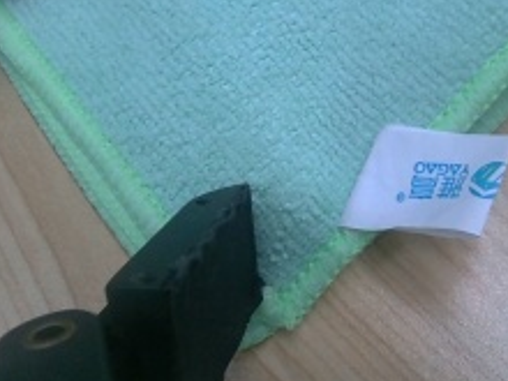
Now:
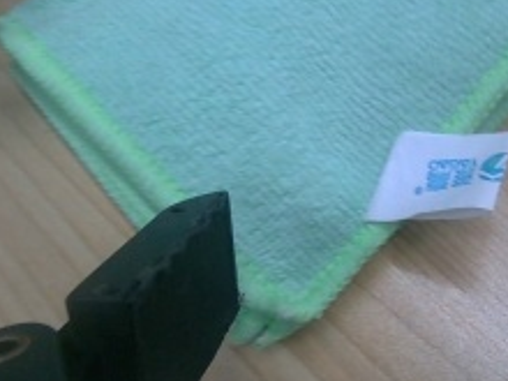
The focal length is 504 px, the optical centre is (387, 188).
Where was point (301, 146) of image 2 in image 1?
moved
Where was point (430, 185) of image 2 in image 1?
moved
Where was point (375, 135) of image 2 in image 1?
moved
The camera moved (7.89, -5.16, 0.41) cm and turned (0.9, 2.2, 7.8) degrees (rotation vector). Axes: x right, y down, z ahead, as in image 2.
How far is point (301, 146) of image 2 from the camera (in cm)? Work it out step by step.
In image 1: it moved, so can't triangulate
Depth ≈ 12.0 cm
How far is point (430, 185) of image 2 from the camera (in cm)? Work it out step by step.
In image 1: it moved, so can't triangulate
Depth ≈ 10.9 cm
